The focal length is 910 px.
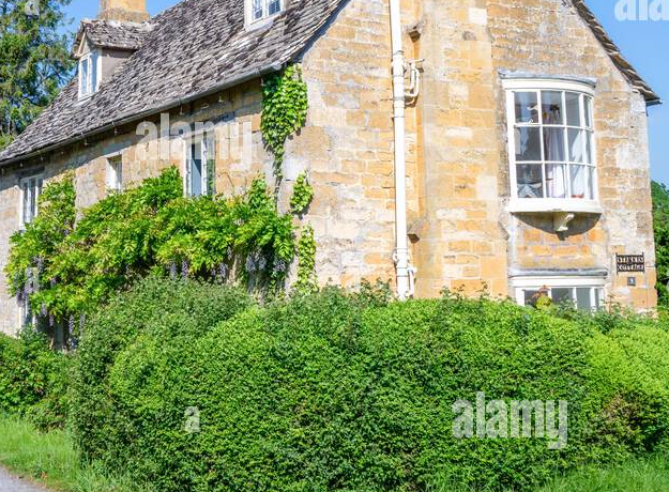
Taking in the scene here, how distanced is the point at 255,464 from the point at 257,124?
651 cm

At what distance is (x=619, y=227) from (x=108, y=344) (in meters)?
9.84

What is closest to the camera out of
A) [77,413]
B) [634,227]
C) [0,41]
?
[77,413]

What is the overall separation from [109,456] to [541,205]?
327 inches

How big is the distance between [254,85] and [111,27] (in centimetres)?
1040

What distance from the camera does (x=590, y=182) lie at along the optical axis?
660 inches

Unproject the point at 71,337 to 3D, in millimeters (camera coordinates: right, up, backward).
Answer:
(-5569, -1960, -18890)

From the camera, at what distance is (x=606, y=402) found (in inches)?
436

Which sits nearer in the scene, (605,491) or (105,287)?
(605,491)

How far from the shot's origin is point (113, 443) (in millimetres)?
10956

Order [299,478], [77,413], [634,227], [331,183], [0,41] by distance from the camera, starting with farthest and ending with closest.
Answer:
[0,41] > [634,227] > [331,183] > [77,413] > [299,478]

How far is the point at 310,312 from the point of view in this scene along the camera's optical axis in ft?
32.9

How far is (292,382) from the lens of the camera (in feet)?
31.6

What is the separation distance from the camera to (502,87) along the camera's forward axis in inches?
621

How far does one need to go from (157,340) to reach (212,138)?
6.03 meters

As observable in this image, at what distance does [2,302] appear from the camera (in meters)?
23.8

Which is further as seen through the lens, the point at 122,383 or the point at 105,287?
the point at 105,287

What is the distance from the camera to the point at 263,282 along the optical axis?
14323 millimetres

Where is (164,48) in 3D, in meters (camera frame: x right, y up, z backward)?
(-3.91, 4.56, -20.52)

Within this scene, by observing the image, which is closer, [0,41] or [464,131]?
[464,131]

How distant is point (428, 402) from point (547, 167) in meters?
7.52

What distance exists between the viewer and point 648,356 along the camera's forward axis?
38.3ft

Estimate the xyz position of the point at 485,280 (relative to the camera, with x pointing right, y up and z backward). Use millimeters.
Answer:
(2319, -528, -14895)
